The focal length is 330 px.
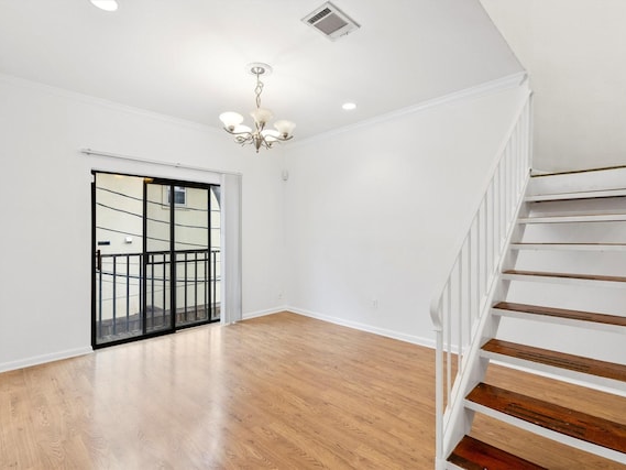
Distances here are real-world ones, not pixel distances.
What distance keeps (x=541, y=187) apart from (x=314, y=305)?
3343mm

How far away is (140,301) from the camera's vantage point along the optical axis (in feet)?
14.2

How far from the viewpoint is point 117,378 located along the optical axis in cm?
298

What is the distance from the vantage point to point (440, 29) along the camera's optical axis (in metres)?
2.44

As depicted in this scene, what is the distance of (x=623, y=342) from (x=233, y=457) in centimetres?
310

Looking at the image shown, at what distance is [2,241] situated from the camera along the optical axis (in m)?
3.05

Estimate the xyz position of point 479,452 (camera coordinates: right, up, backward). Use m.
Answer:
(0.83, -1.09, -1.69)

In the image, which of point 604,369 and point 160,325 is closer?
point 604,369

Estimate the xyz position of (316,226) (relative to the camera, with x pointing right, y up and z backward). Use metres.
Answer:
(0.04, 0.13, -5.05)

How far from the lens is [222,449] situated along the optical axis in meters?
2.04

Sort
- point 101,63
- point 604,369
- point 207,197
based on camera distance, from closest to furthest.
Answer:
point 604,369
point 101,63
point 207,197

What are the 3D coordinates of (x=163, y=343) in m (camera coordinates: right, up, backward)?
(-1.77, -1.29, -3.90)

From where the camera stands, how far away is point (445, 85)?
337cm

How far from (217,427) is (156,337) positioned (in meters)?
2.30

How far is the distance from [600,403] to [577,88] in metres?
2.48

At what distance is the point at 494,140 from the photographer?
3358 millimetres

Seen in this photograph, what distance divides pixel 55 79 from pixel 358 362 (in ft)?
13.3

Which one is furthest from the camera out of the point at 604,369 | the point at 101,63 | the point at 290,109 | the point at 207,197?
the point at 207,197

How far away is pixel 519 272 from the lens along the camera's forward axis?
86.6 inches

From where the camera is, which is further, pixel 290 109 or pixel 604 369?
pixel 290 109

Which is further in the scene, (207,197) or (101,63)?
(207,197)

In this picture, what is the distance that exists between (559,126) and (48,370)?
5.26 meters

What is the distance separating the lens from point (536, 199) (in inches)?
101
